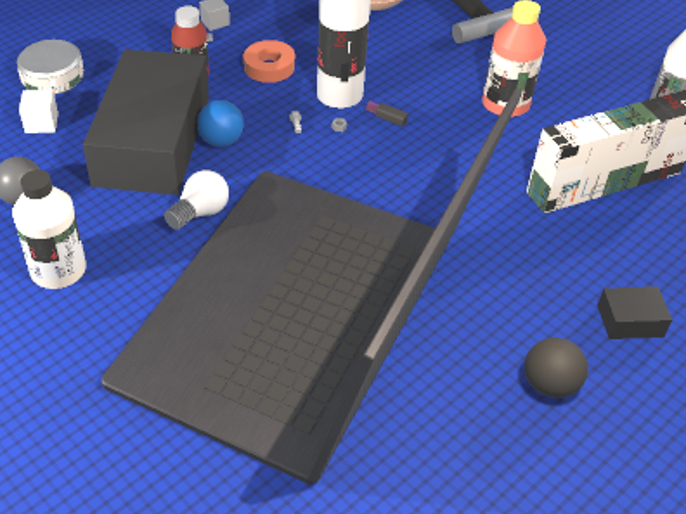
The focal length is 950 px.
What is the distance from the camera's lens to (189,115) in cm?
111.2

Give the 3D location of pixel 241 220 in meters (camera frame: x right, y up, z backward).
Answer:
(-0.114, 0.041, -1.057)

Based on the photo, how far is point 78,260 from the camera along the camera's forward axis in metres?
0.988

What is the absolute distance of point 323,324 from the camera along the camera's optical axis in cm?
96.1

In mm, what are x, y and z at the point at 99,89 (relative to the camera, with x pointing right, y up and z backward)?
(-323, 223, -1229)

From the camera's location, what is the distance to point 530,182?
1110 millimetres

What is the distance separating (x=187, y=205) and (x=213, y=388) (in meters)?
0.234

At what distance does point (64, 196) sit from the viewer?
94.6 cm

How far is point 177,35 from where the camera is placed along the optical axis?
1.197m

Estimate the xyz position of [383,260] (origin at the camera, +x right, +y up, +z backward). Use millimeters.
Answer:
(42, -4, -1025)

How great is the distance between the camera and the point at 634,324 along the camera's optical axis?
970 mm

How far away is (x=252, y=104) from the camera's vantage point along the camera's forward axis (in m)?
1.218

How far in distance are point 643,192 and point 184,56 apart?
0.569 meters

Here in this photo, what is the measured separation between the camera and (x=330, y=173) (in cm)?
113.4

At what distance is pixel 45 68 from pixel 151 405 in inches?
21.22

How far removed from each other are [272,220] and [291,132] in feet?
0.556
